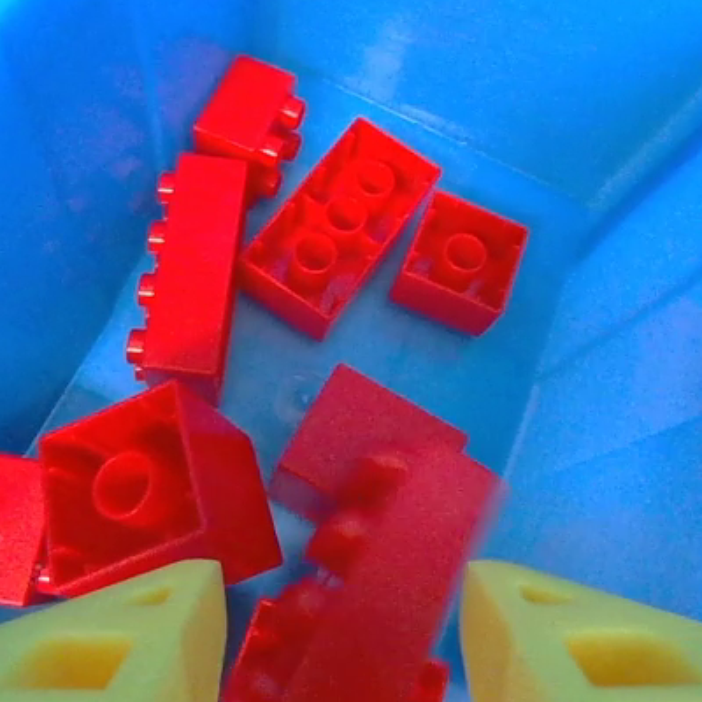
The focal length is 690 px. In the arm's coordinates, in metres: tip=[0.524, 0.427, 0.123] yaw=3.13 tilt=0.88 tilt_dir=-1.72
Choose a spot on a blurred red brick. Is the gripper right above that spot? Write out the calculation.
Blurred red brick: at (374, 595)
Spot straight below the gripper: (298, 609)
Error right in the picture ≈ 0.015 m
Error up in the picture ≈ 0.002 m
Picture right, in the arm's axes = (cos(yaw), sin(yaw)) = (cos(3.13), sin(3.13)) = (-1.000, 0.012)
Picture up, in the arm's axes = (-sin(yaw), cos(yaw)) = (-0.012, -1.000)
Move = error right * picture right + error up * picture up = 0.015 * (-1.000, 0.012) + 0.002 * (-0.012, -1.000) = (-0.015, -0.002) m
Goal = tip + move = (0.524, 0.427) + (-0.015, -0.002) = (0.509, 0.425) m
Length of the move = sqrt((-0.015)^2 + (-0.002)^2) = 0.015 m
Lined up (within 0.02 m)? 0.015 < 0.02, so yes
